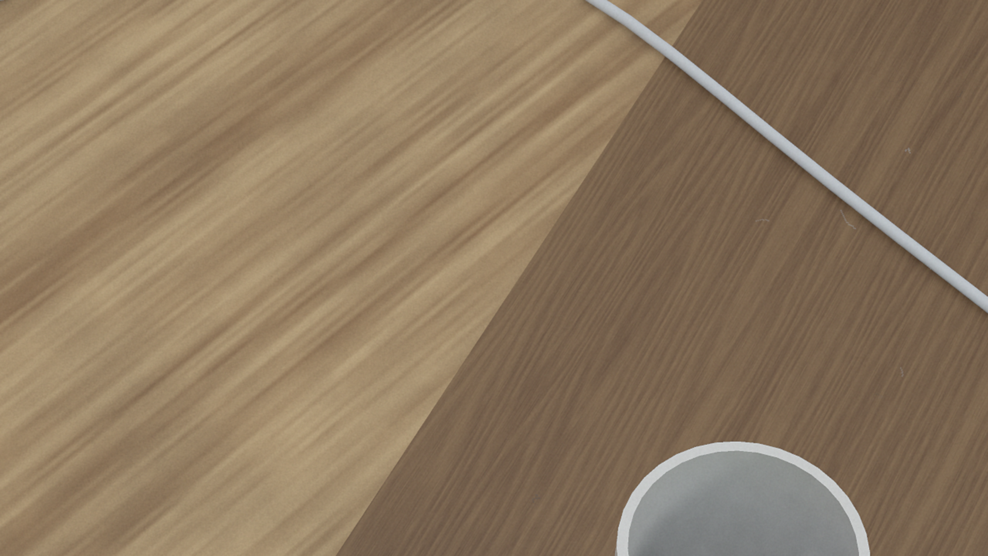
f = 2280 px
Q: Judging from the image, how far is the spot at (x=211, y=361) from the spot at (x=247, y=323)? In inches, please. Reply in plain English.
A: Going straight from the spot at (x=211, y=361) to the spot at (x=247, y=323) covers 0.8 in.
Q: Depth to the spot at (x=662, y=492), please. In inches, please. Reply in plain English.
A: The camera sees the spot at (x=662, y=492) at a depth of 25.6 in.
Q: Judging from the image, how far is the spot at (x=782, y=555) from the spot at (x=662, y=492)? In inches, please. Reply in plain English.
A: The vector from the spot at (x=782, y=555) to the spot at (x=662, y=492) has a length of 2.2 in.
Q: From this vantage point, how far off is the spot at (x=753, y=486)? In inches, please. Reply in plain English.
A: The spot at (x=753, y=486) appears at a camera distance of 26.0 in.
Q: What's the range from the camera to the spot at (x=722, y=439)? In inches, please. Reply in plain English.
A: From the viewpoint of this photo, the spot at (x=722, y=439) is 30.2 in away.
